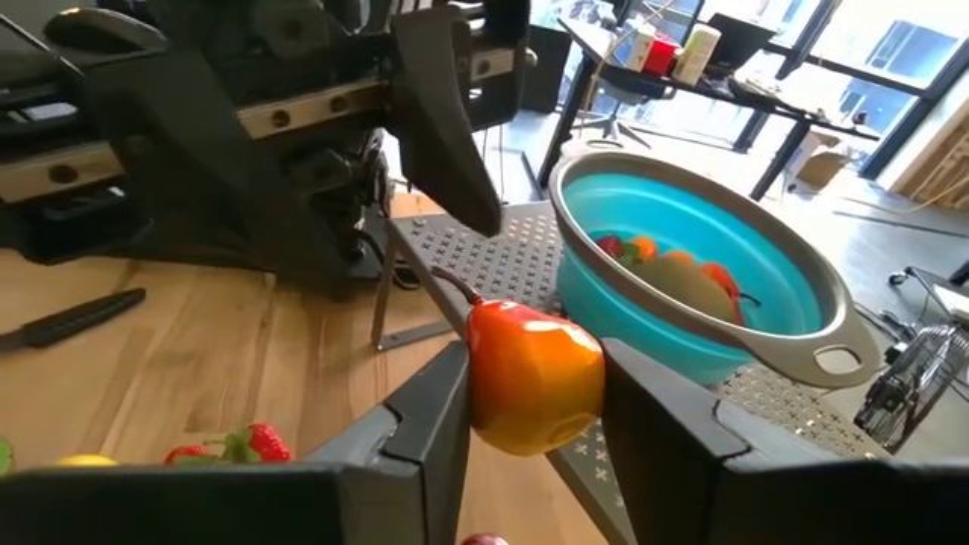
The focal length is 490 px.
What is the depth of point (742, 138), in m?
4.00
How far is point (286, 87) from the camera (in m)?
0.16
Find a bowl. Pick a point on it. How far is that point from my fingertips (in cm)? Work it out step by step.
Where the fingertips would meet: pixel (541, 354), depth ~ 10.9 cm
Bowl: pixel (627, 196), depth ~ 38.9 cm
Ahead = object depth - fingertip depth = 38.9 - 10.9 = 28.0 cm
Right of the fingertips ~ 9.5 cm
Down from the fingertips ~ -7.8 cm
Total distance = sqrt(ahead**2 + right**2 + down**2) = sqrt(28.0**2 + 9.5**2 + (-7.8)**2) = 30.6 cm
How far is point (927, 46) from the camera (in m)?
3.75
